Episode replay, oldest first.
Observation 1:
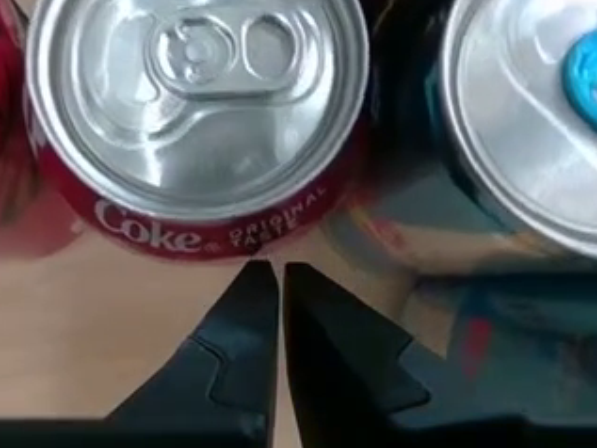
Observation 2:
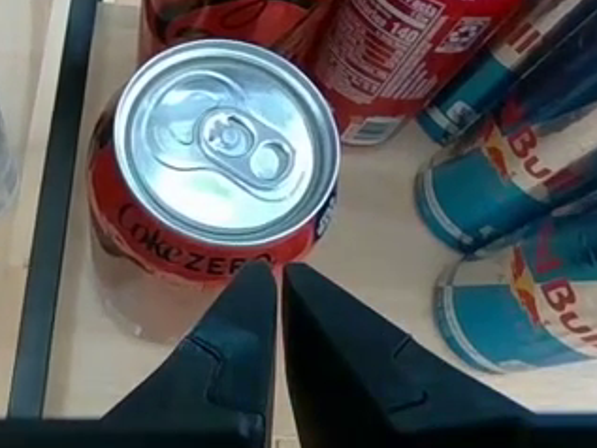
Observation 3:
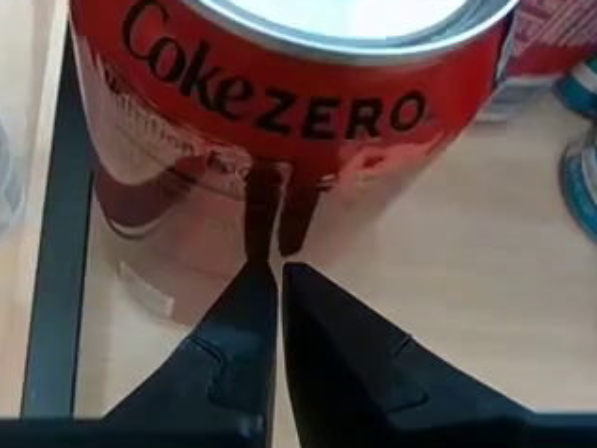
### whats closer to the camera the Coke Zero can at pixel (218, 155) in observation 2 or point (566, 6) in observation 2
The Coke Zero can at pixel (218, 155) in observation 2 is in front.

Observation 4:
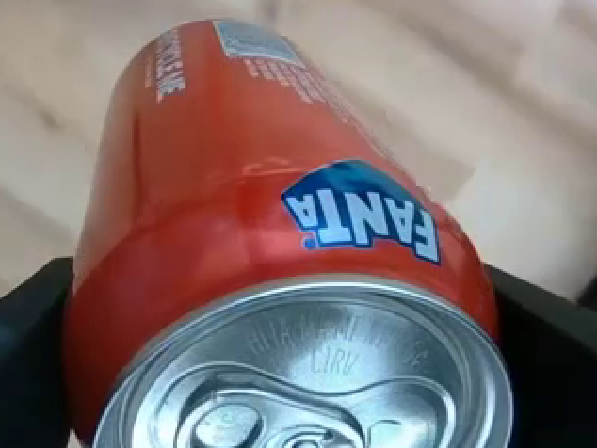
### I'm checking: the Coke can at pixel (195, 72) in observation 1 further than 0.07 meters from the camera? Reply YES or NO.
YES.

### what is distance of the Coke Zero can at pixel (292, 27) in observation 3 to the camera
0.07 meters.

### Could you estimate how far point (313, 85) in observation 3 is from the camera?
Close to 0.08 meters.

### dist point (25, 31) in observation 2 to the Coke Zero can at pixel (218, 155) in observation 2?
It comes to 0.36 meters.

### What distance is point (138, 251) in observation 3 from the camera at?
About 0.14 meters.

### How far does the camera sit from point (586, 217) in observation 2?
Close to 0.20 meters.

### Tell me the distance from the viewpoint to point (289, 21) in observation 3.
0.07 meters.

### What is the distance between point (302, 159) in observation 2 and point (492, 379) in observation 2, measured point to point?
Roughly 0.18 meters.

